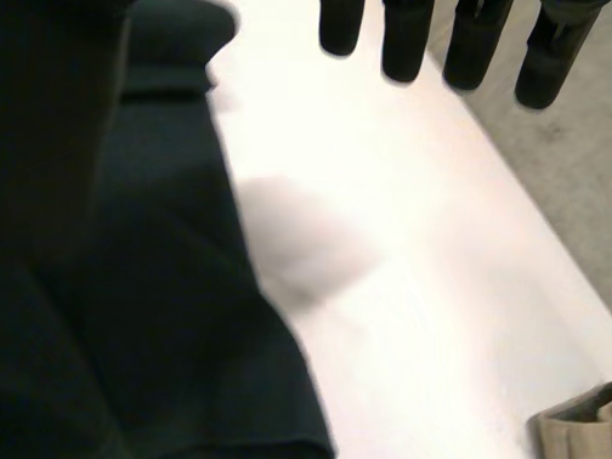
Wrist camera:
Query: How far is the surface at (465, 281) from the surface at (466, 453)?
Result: roughly 0.149 m
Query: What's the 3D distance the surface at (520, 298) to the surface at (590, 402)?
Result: roughly 0.107 m
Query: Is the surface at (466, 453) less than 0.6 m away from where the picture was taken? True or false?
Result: true
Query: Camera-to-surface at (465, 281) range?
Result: roughly 0.404 m
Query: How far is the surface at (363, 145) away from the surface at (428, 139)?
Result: roughly 0.132 m
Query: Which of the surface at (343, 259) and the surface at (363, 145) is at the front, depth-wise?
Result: the surface at (343, 259)
